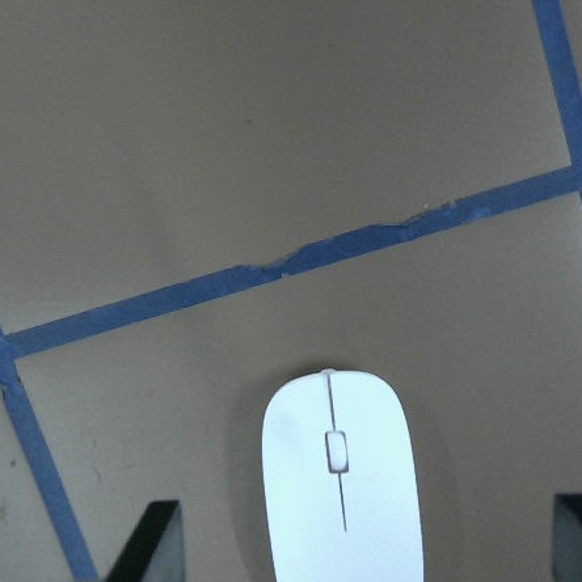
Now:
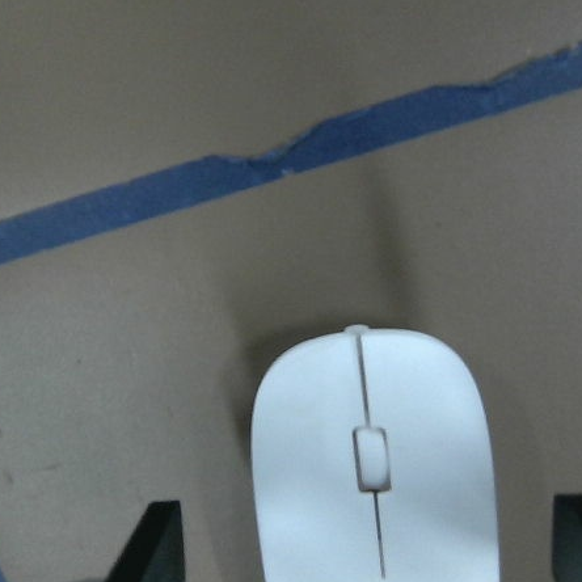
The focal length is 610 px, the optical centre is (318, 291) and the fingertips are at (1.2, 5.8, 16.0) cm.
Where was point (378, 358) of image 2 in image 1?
[340, 389]
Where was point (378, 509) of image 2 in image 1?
[341, 484]
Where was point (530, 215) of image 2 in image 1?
[434, 301]
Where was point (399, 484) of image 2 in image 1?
[354, 467]
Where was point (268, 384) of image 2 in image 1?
[271, 407]
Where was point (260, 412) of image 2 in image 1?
[267, 424]
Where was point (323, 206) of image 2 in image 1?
[306, 295]
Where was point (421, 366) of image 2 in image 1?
[367, 393]
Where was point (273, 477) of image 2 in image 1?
[275, 467]
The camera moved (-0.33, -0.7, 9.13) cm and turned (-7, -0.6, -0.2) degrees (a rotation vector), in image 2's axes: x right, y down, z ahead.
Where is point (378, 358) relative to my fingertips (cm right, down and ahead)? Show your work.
Same point in image 1: (340, 389)
Lens distortion: small
Corrected for the turn = (340, 389) rotated by (7, 0.6, 0.2) degrees = (346, 314)
Parallax in y = 314 - 358 = -44 px
Pixels from centre = 314 - 291 = 23 px
Depth = (focal length * move down - pixels from centre * move ahead) / parallax = (610 * (-0.7) - 23 * 9.13) / (-44) = (-427 - 209.99) / (-44) = -636.99 / (-44) = 14.5 cm
Right of the camera = (x - centre x) * depth / focal length = (378 - 318) * 14.5 / 610 = 1.4 cm
Down from the camera = (y - centre y) * depth / focal length = (358 - 291) * 14.5 / 610 = 1.6 cm
Offset = (right, down, depth) - fingertips = (1.4, 1.6, 14.5) - (1.2, 5.8, 16.0) = (0.2, -4.2, -1.5) cm
Between the fingers? no
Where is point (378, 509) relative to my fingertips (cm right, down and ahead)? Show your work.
Same point in image 1: (341, 484)
Lens distortion: small
Corrected for the turn = (341, 484) rotated by (7, 0.6, 0.2) degrees = (346, 405)
Parallax in y = 405 - 509 = -104 px
Pixels from centre = 405 - 291 = 114 px
Depth = (focal length * move down - pixels from centre * move ahead) / parallax = (610 * (-0.7) - 114 * 9.13) / (-104) = (-427 - 1040.82) / (-104) = -1467.82 / (-104) = 14.1 cm
Right of the camera = (x - centre x) * depth / focal length = (378 - 318) * 14.1 / 610 = 1.4 cm
Down from the camera = (y - centre y) * depth / focal length = (509 - 291) * 14.1 / 610 = 5.0 cm
Offset = (right, down, depth) - fingertips = (1.4, 5.0, 14.1) - (1.2, 5.8, 16.0) = (0.2, -0.8, -1.9) cm
Between the fingers? yes
